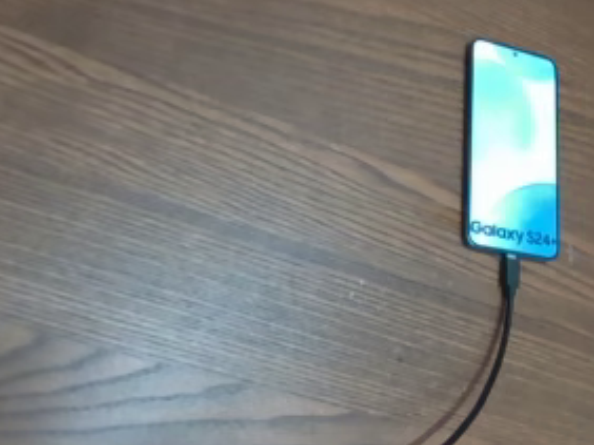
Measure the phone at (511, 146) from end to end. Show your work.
Actual span ≈ 15.4 cm
Edge pixels: (511, 47), (511, 252)
Apparent span = 252 − 47 = 205 px
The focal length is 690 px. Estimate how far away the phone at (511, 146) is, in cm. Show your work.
Distance = focal length × actual span ÷ apparent span = 690 × 15.4 ÷ 205 = 51.8 cm
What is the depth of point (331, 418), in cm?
40.8
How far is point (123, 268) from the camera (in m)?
0.381
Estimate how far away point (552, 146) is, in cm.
50.0
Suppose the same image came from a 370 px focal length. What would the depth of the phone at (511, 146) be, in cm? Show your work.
Distance = focal length × actual span ÷ apparent span = 370 × 15.4 ÷ 205 = 27.8 cm
